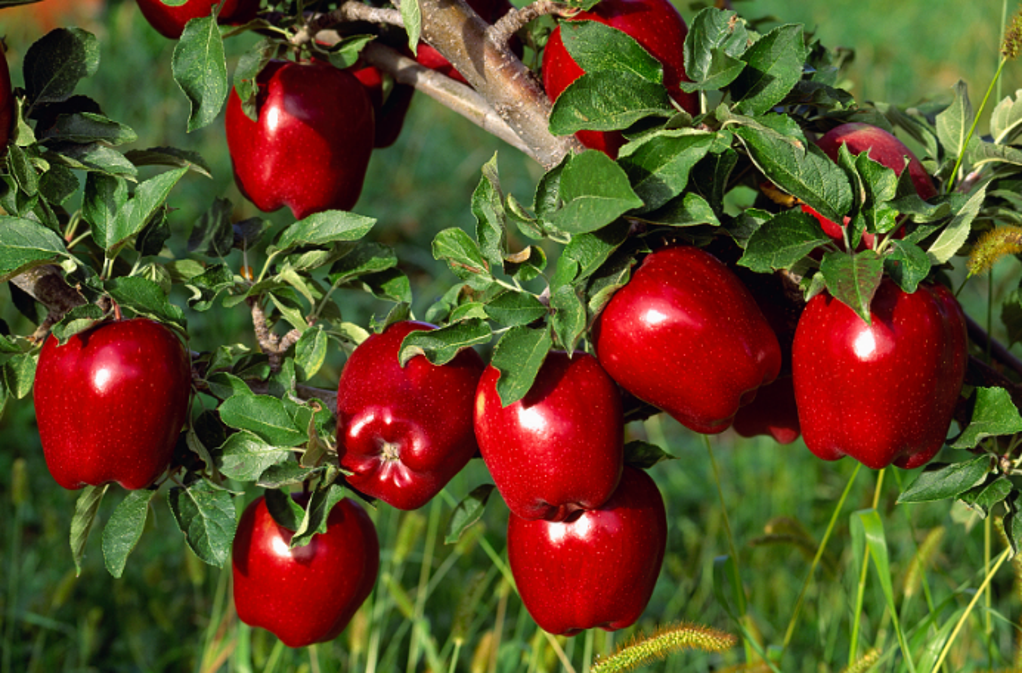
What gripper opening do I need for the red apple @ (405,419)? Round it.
Around 0.07 metres
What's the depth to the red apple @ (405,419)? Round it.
Around 0.71 metres
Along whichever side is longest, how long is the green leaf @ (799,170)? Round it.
Around 0.06 metres
